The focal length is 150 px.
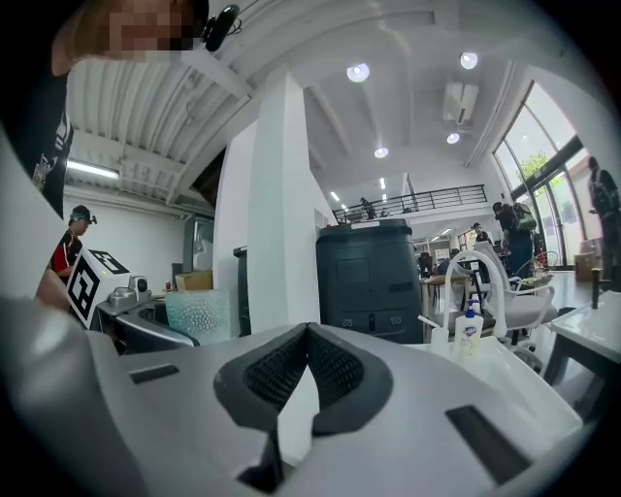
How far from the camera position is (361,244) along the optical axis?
0.687 m

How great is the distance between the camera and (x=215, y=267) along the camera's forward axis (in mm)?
1168

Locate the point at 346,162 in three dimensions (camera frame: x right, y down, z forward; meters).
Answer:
(1.421, -3.455, 5.156)

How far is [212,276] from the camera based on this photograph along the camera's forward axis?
1.194 m

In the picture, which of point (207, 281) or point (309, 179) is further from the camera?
point (207, 281)

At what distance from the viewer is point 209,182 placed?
6.688ft

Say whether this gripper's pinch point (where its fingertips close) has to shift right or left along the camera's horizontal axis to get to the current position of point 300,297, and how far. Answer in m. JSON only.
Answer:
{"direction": "left", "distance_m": 0.032}

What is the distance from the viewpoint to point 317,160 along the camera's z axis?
16.855 feet

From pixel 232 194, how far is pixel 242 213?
0.217 meters

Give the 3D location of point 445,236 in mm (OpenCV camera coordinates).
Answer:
(5694, -602, 4868)

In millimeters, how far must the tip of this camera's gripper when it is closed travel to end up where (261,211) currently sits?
544

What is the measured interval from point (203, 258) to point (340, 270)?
194.7 centimetres

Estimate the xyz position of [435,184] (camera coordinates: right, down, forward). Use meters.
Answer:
(4.794, -2.533, 4.358)

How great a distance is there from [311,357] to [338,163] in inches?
249.15

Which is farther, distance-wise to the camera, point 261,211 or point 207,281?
point 207,281

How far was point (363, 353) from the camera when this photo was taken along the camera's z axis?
6.0 cm

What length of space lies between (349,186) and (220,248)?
5911mm

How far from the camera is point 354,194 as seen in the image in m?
6.091

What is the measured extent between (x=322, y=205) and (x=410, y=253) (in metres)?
2.638

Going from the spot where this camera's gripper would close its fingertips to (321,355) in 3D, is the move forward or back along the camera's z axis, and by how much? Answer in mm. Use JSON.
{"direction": "back", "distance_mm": 23}

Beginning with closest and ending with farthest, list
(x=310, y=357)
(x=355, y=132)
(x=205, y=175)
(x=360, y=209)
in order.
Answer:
1. (x=310, y=357)
2. (x=205, y=175)
3. (x=355, y=132)
4. (x=360, y=209)

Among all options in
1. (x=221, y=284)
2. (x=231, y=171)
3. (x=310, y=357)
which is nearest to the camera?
(x=310, y=357)

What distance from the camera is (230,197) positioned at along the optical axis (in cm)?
131.5

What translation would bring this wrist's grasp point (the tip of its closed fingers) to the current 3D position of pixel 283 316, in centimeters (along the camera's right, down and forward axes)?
(-8.5, 17.5, 36.7)

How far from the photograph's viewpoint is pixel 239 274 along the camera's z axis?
43.63 inches

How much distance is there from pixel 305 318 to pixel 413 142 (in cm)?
665.1
